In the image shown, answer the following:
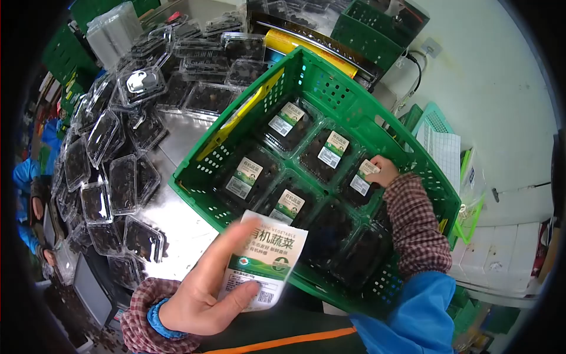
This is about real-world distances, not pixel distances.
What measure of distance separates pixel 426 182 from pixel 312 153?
0.362 meters

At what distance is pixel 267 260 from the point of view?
0.146 m

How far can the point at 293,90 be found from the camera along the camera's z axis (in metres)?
0.499

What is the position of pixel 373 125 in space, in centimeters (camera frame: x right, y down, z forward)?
(21.1, -12.7, 41.3)

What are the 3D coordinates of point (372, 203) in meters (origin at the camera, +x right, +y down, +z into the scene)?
(0.259, 0.090, 0.520)

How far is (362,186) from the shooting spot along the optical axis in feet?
1.531

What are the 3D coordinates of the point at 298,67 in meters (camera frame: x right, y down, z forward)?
(0.020, -0.270, 0.395)

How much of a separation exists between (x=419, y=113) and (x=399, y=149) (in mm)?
443

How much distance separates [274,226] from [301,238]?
0.084ft

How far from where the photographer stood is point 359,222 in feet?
1.548

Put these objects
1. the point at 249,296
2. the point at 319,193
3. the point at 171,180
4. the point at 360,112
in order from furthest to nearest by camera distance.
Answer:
the point at 319,193 → the point at 360,112 → the point at 171,180 → the point at 249,296

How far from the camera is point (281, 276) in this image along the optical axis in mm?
152

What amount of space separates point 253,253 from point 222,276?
4.0 cm

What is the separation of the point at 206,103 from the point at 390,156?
57.4cm

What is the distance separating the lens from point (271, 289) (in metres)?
0.151

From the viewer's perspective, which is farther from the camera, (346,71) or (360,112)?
(346,71)

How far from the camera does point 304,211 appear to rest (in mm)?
456

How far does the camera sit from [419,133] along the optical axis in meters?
0.553

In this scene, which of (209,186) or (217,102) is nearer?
(209,186)

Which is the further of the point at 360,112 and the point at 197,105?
the point at 197,105

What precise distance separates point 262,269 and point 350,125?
0.451 metres

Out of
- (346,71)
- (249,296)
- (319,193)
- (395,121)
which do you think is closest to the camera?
(249,296)

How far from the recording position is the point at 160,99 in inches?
19.11
